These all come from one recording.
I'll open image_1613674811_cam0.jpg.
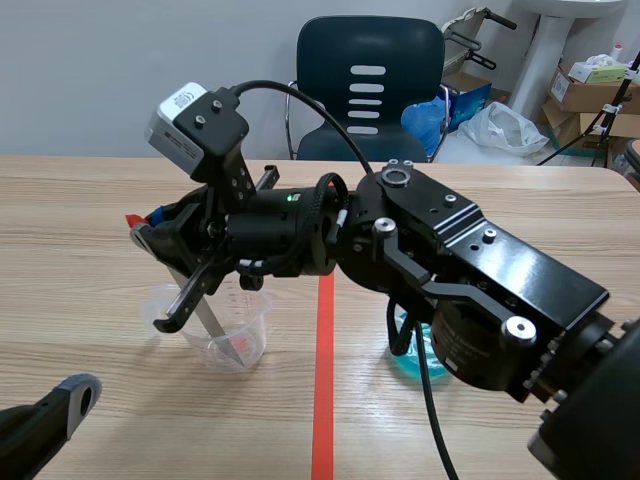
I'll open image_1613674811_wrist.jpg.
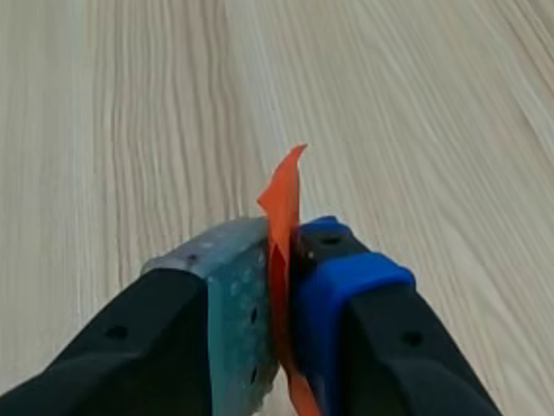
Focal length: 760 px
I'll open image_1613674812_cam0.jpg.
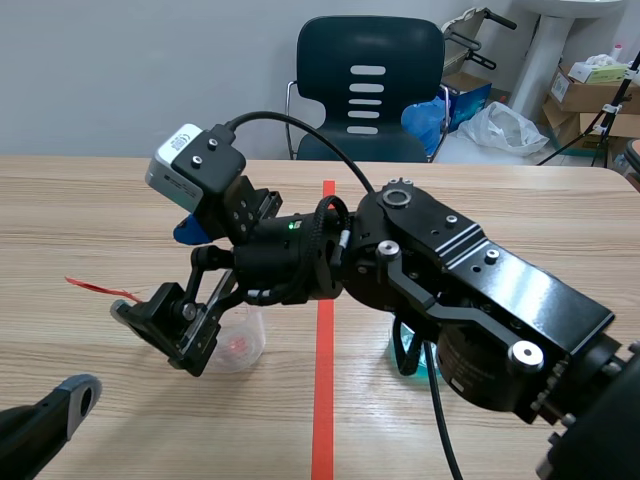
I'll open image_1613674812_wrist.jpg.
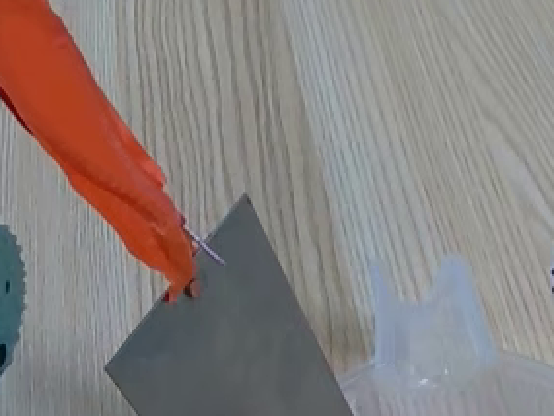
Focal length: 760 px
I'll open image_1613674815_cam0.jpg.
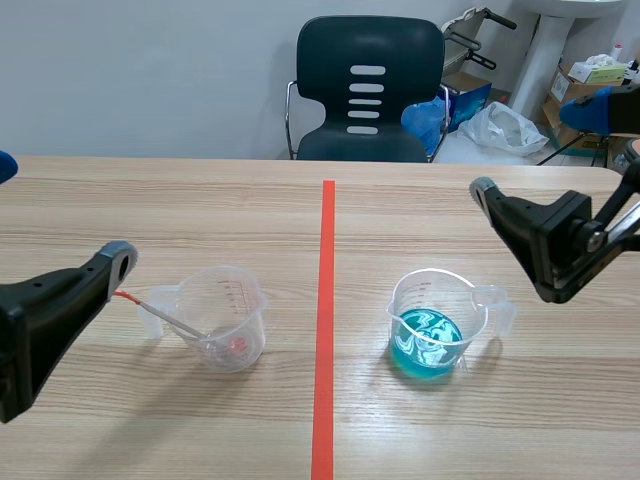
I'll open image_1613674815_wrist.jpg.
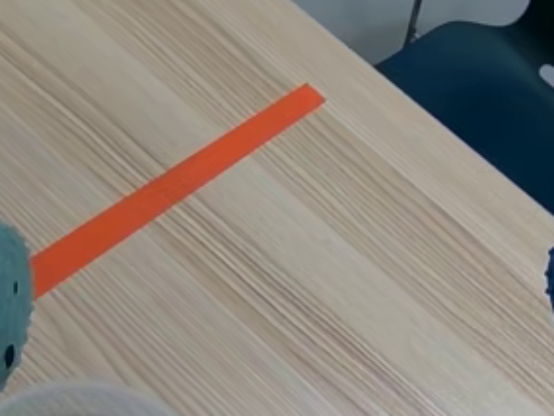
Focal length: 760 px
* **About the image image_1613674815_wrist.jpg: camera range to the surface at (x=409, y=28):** 121.3 centimeters.
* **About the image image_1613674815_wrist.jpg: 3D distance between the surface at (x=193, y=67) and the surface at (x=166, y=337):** 20.0 centimeters.
